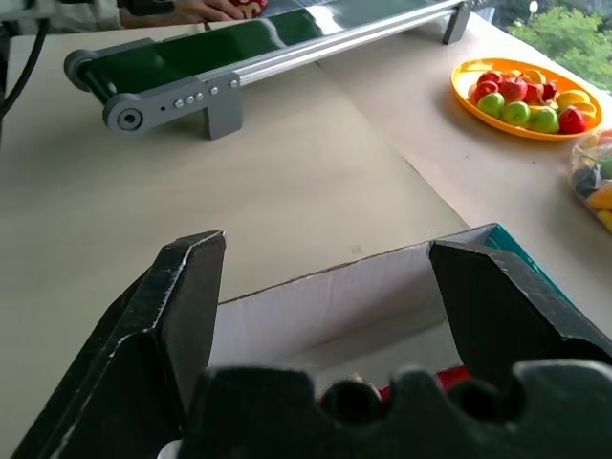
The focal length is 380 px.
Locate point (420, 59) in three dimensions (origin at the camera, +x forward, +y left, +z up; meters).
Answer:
(0.581, -0.184, 0.262)

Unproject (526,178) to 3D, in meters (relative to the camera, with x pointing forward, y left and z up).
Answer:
(0.415, -0.250, 0.056)

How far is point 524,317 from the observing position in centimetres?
6.5

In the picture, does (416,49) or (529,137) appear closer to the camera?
(529,137)

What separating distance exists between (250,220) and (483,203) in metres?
0.235

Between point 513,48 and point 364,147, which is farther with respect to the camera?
point 513,48

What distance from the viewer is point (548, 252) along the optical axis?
13.46 inches

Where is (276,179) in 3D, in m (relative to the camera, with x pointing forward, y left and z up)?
(0.373, 0.024, 0.049)

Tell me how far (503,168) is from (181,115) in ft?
1.144

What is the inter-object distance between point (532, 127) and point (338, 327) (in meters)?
0.382

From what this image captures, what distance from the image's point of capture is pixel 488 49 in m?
0.625

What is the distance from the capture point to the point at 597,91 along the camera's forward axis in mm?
544

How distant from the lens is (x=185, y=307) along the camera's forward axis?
0.226 ft

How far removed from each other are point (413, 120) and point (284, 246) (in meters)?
0.266

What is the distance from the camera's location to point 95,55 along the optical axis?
0.343 metres

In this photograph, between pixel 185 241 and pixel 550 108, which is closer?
pixel 185 241

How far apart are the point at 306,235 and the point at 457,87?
1.079ft

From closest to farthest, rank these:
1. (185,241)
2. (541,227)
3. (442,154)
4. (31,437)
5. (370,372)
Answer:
(31,437)
(185,241)
(370,372)
(541,227)
(442,154)

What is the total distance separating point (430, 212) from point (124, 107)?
28.7 cm

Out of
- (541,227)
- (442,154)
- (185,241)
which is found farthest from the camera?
(442,154)

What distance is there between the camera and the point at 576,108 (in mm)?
455

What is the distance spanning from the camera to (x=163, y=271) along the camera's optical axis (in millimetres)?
70

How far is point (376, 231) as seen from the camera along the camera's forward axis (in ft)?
1.106
